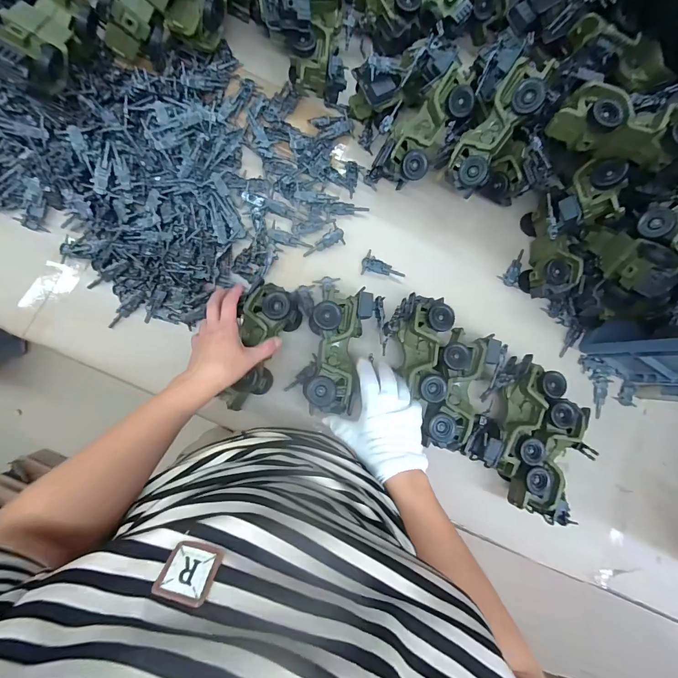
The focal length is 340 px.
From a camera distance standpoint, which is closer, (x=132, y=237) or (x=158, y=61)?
(x=132, y=237)

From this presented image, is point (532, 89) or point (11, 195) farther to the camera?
point (11, 195)

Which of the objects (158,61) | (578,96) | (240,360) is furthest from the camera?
(158,61)

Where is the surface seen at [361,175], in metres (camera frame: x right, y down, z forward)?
(0.041, -0.294, 0.620)

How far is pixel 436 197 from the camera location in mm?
649

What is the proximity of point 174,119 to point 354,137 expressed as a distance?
0.992 feet

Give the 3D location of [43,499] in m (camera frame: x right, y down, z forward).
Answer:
(-0.234, 0.127, 0.273)

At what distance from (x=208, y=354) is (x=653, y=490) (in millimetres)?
872

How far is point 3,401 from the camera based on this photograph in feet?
3.888

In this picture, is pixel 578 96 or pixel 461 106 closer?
pixel 578 96

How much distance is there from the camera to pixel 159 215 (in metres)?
0.556

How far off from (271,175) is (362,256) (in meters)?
0.215

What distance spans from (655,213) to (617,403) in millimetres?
348

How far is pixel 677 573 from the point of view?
26.11 inches

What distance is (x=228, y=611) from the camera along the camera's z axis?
16.4 cm

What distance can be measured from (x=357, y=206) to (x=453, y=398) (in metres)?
0.372

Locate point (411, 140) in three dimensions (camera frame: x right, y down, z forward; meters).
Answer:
(0.117, -0.323, 0.559)

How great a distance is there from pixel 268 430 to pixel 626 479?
0.719 m

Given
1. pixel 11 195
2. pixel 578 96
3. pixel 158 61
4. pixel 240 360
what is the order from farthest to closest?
pixel 158 61 > pixel 11 195 > pixel 578 96 > pixel 240 360

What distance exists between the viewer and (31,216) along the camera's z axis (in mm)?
547

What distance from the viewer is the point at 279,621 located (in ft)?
0.549

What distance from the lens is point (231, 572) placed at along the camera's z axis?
176 millimetres

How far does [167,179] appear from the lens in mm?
562
